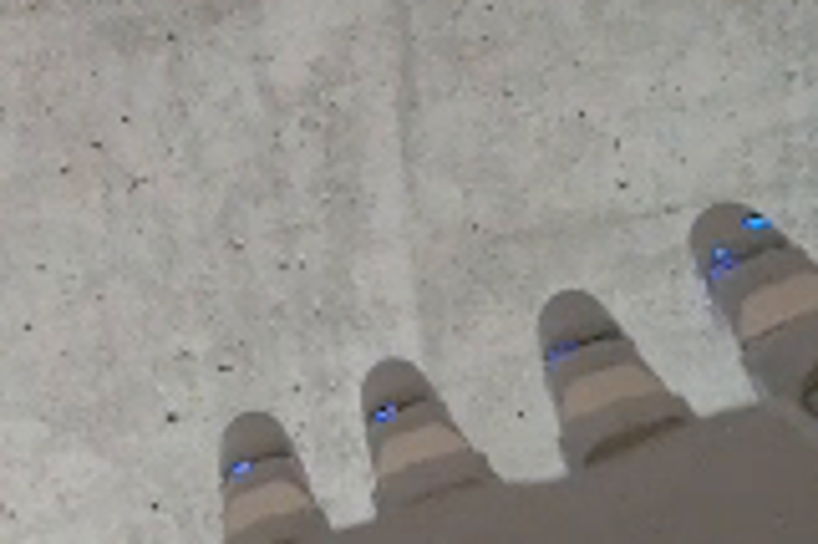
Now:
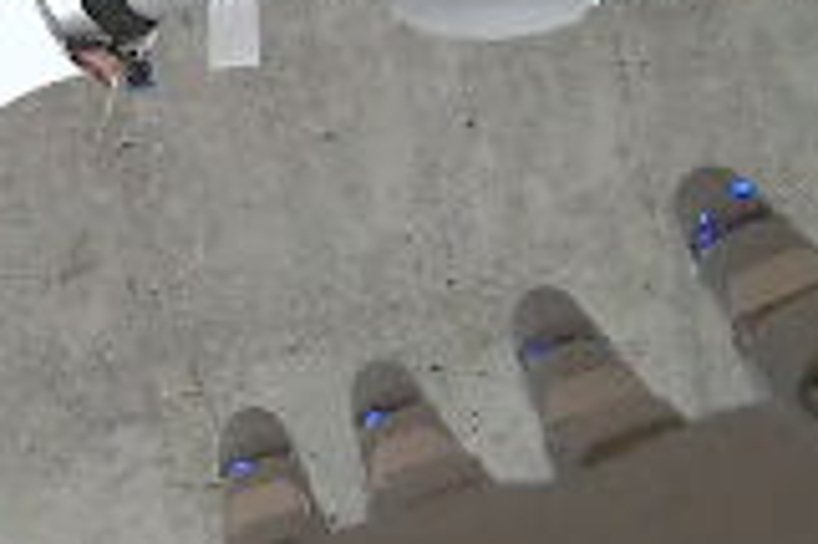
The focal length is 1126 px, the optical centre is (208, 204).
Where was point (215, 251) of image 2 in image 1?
out of view
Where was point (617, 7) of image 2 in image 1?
out of view
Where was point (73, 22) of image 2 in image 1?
out of view
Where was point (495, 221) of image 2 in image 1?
out of view
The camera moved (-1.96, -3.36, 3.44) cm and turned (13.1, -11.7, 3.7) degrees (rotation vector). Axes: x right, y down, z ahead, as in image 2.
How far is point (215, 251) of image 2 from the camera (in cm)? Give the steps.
In image 1: out of view, so can't triangulate
Estimated depth ≈ 80.3 cm
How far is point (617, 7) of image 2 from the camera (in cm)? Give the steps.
In image 1: out of view, so can't triangulate
Estimated depth ≈ 82.7 cm
